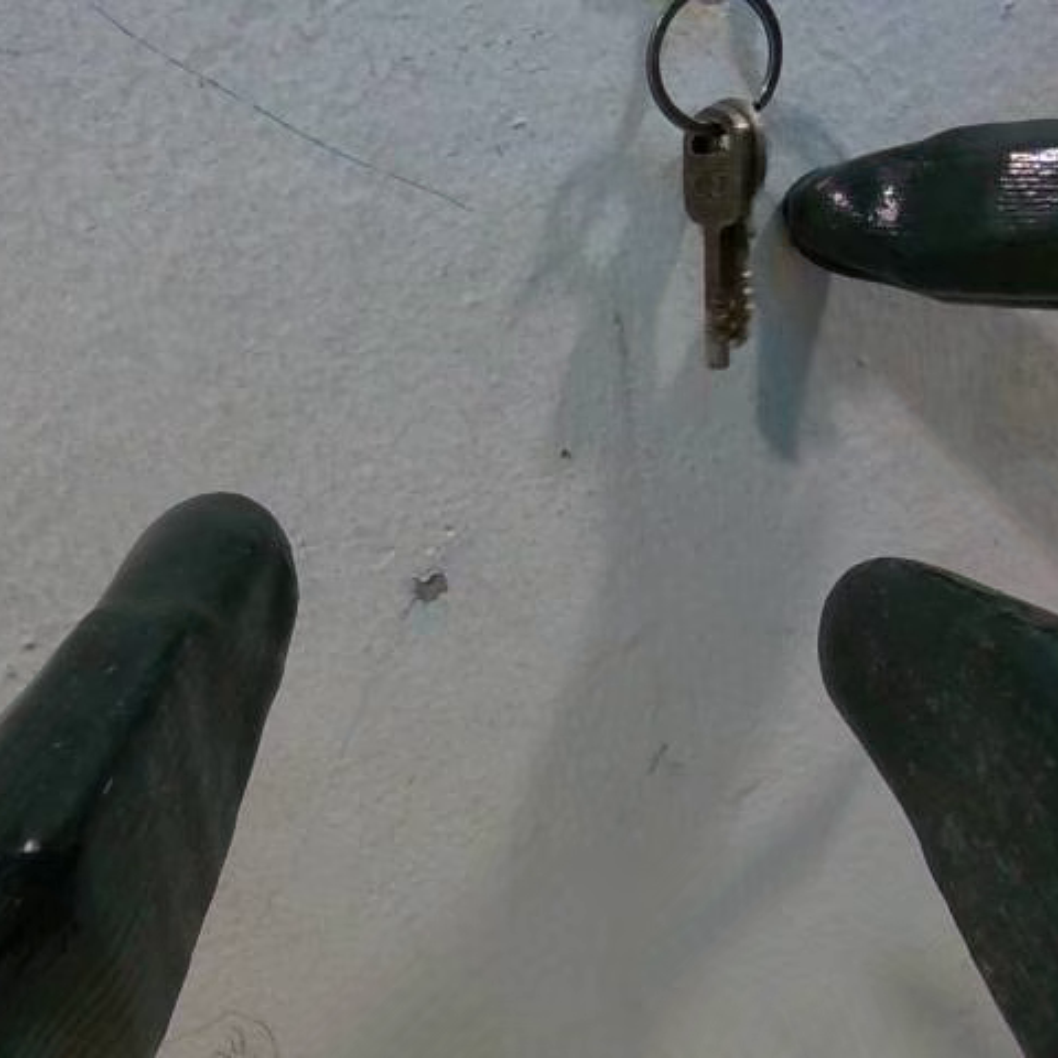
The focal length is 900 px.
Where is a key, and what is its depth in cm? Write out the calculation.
Position in the image: (724, 164)
Edge pixels: (724, 102), (724, 369)
Span in the image = 369 - 102 = 267 px
Actual span ~ 5.2 cm
Depth = focal length * actual span / span in the image = 900 * 5.2 / 267 = 17.5 cm
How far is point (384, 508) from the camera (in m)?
0.187
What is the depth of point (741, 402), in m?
0.195
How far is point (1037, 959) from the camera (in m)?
0.069
